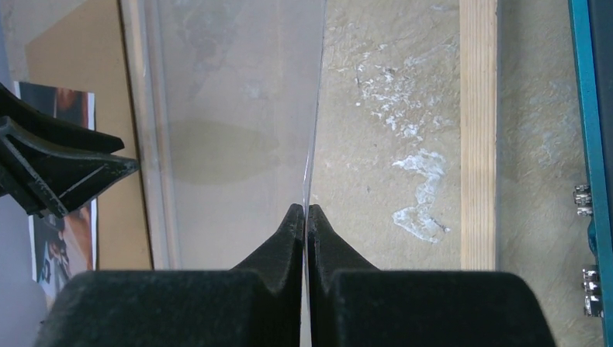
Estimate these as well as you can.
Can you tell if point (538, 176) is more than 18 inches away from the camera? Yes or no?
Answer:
no
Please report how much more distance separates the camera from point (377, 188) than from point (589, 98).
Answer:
4.1 inches
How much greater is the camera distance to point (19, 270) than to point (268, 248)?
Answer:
22.8 inches
